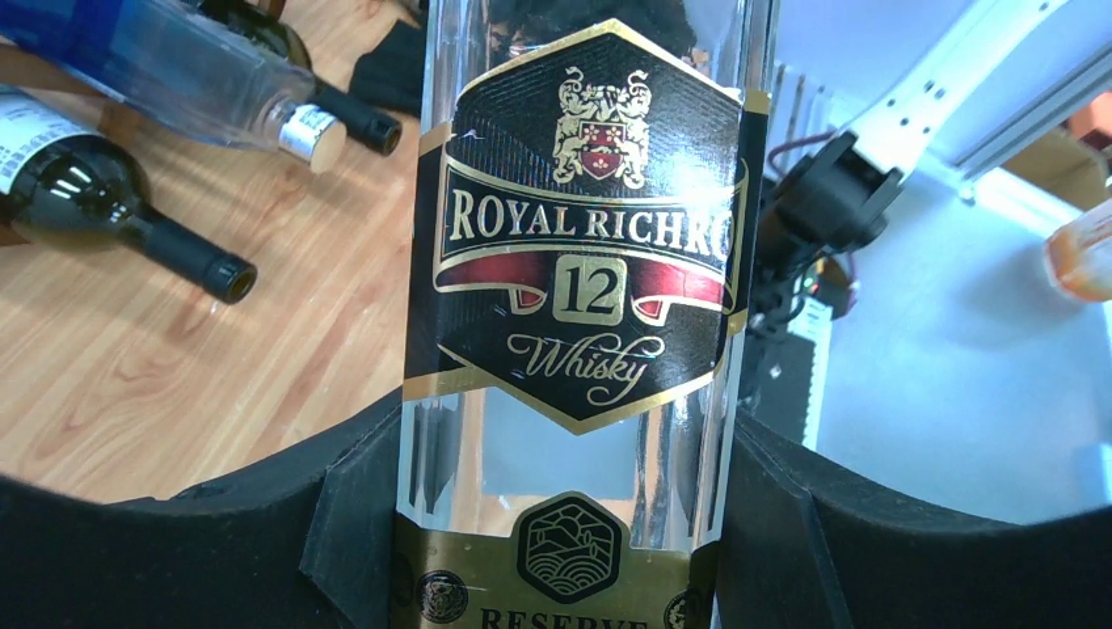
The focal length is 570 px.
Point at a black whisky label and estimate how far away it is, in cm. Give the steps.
Pixel: (581, 275)
Opposite edges: (416, 215), (745, 237)
Span in the image = √((745 - 416)² + (237 - 215)²) = 330 px
Actual span ≈ 5.8 cm
Distance = focal length · actual span / span in the image = 570 · 5.8 / 330 = 10.0 cm
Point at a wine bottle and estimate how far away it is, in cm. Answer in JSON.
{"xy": [144, 49], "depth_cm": 29.6}
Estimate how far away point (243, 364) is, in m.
0.399
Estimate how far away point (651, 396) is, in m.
0.093
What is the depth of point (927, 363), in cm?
58.2
